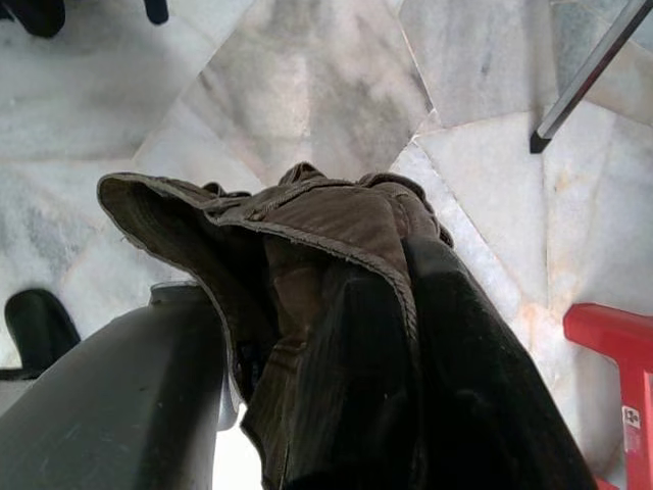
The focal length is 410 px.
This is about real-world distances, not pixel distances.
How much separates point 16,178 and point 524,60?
0.818 m

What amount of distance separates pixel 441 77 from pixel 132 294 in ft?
1.948

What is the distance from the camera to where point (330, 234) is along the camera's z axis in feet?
0.259

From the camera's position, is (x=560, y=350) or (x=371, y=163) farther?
(x=560, y=350)

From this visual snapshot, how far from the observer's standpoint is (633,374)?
24.27 inches

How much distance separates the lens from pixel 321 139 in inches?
25.34

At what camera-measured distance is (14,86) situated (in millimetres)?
529

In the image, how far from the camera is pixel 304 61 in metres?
0.629

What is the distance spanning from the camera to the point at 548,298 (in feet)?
2.570

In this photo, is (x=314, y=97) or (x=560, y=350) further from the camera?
(x=560, y=350)

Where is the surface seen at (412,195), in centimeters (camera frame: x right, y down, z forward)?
(2.5, -1.3, 12.0)

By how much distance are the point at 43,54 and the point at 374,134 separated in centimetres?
47.1

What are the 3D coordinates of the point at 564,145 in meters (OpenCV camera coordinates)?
(0.449, -0.179, 0.772)

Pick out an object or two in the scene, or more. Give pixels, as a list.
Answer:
- brown garment [296,219]

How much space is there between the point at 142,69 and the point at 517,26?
625mm

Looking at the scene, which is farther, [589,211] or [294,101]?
[589,211]

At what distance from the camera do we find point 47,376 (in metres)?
0.147

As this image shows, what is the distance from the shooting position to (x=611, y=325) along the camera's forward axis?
0.643 meters
